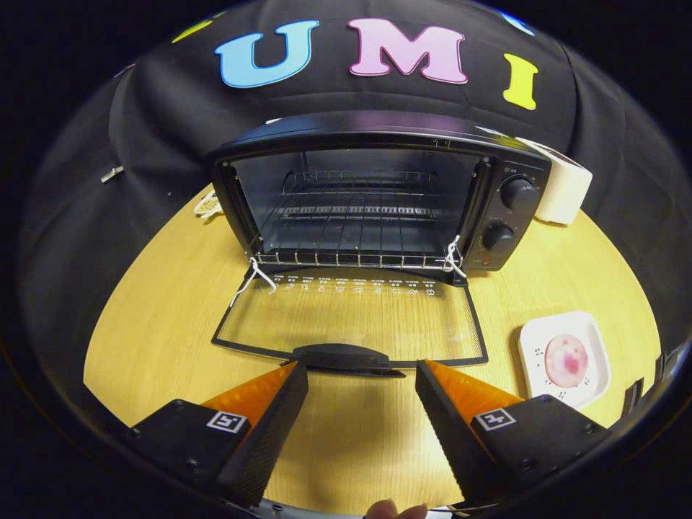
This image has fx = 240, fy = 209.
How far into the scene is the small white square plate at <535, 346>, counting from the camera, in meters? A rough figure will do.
0.19 m

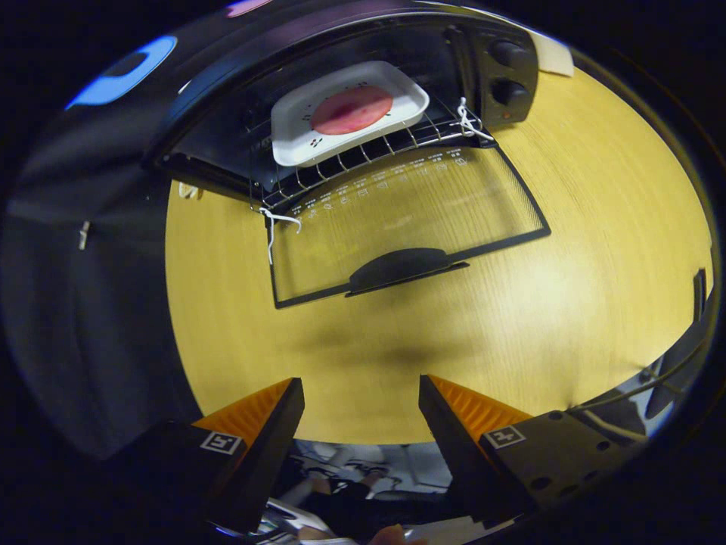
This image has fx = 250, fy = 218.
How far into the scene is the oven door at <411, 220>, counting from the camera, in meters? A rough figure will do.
0.24 m

